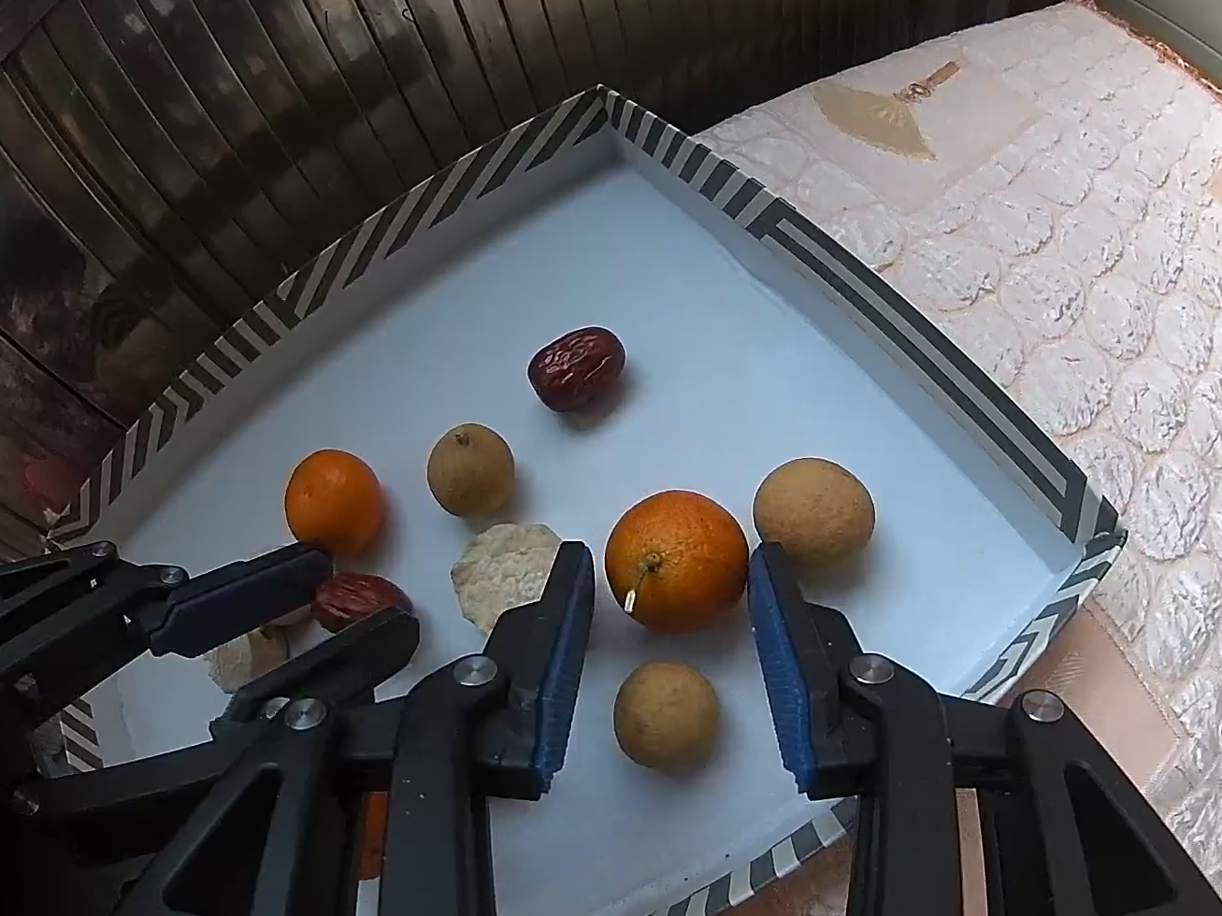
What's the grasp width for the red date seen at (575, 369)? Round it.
I'd estimate 3 cm.
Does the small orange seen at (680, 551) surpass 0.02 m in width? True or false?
true
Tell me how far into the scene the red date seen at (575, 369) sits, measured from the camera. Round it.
Estimated at 16 cm.
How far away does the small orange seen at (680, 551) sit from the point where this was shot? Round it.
That's 12 cm.
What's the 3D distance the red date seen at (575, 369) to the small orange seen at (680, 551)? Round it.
approx 6 cm
